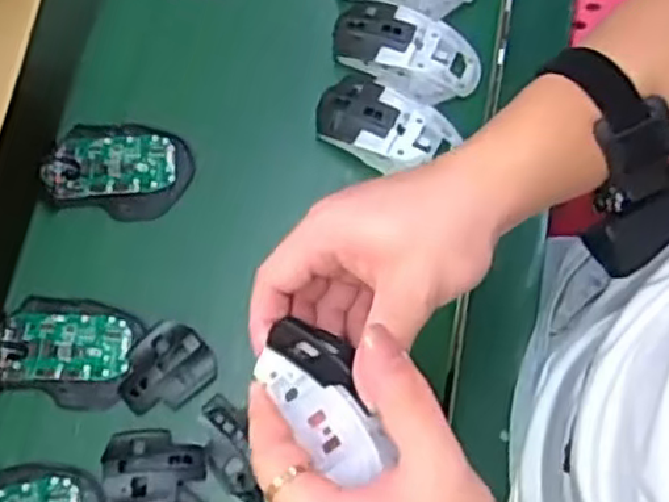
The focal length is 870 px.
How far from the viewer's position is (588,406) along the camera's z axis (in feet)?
1.425

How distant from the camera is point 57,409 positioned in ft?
1.998

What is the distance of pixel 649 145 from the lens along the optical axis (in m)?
0.404

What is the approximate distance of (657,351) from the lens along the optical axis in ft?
1.273

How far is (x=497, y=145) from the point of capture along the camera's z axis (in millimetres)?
414

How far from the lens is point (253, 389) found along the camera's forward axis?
0.413 metres

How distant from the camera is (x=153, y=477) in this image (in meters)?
0.585

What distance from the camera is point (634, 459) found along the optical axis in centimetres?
38.8

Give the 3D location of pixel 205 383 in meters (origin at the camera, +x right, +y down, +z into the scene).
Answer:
(-0.088, 0.089, 0.604)

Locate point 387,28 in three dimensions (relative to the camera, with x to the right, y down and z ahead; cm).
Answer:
(4.0, -16.9, 64.6)

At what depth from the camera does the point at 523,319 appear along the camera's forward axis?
65.1cm

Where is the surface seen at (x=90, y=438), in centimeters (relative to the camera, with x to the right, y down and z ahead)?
(-16.7, 12.6, 60.7)
